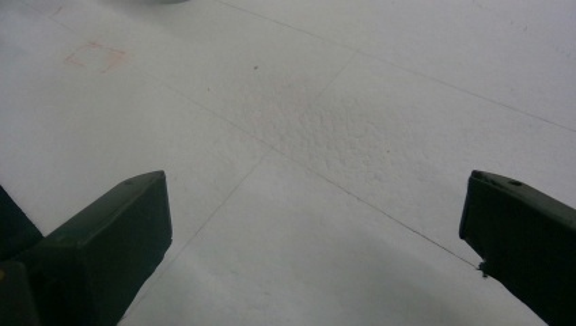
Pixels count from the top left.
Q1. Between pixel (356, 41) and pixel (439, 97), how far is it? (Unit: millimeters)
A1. approximately 70 mm

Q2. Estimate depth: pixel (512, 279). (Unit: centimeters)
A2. approximately 7.4 cm

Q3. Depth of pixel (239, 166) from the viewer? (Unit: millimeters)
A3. approximately 164 mm

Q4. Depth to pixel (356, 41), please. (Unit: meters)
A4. approximately 0.206 m

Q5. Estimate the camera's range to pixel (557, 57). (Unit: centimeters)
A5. approximately 18.0 cm

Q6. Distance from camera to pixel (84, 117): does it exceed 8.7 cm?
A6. yes

